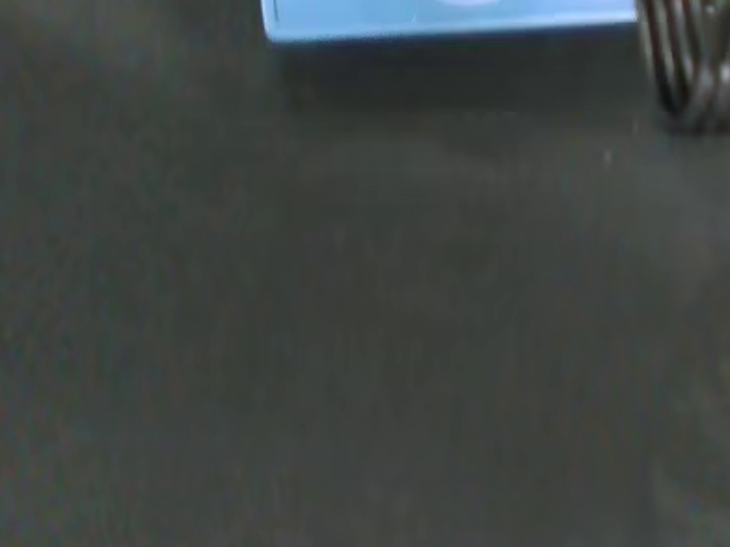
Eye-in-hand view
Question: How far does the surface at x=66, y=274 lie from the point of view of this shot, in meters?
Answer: 0.342 m

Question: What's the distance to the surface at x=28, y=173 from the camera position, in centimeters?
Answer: 34.8 cm

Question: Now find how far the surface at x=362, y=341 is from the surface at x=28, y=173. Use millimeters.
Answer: 111 mm

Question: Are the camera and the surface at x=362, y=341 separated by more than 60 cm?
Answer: no

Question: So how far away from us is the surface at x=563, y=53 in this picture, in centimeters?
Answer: 34.2 cm

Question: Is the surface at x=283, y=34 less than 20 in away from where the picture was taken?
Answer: yes

